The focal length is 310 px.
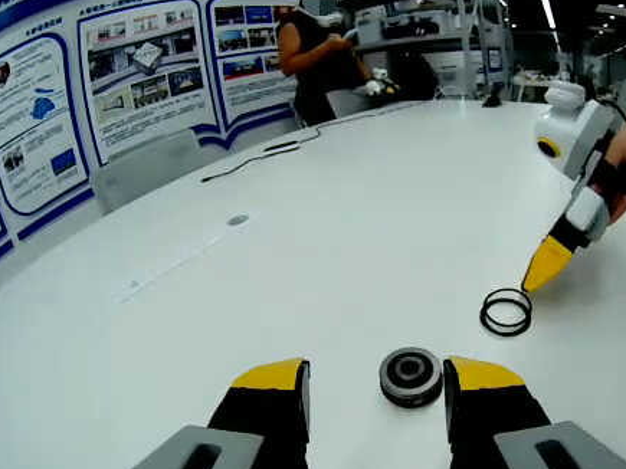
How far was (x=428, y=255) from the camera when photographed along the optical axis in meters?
0.316

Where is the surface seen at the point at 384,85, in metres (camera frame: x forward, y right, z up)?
(1.540, 0.380, 0.842)

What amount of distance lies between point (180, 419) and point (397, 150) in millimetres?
690

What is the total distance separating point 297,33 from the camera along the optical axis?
1.345m

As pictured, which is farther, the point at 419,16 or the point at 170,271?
the point at 419,16

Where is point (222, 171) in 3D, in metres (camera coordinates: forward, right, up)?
(0.884, -0.279, 0.183)

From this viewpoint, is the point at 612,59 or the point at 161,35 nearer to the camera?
the point at 161,35

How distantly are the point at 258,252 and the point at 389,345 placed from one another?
0.234 metres

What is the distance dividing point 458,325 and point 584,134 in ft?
0.651

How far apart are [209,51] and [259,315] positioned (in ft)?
7.454

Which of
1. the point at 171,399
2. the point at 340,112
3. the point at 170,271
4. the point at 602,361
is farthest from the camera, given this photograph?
the point at 340,112

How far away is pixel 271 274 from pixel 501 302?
25.0 centimetres

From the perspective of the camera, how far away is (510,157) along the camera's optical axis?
1.716 ft

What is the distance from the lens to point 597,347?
145 mm

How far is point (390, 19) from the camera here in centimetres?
207.7

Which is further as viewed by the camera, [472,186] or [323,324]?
[472,186]

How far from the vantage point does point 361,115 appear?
1354 mm

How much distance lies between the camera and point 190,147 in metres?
1.020

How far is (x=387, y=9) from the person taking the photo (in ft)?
9.432

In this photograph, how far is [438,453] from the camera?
13.8cm

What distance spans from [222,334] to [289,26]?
158.9 centimetres

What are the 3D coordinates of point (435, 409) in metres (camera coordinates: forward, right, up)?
(0.166, 0.074, -0.117)

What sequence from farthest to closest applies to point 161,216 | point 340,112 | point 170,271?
point 340,112 → point 161,216 → point 170,271
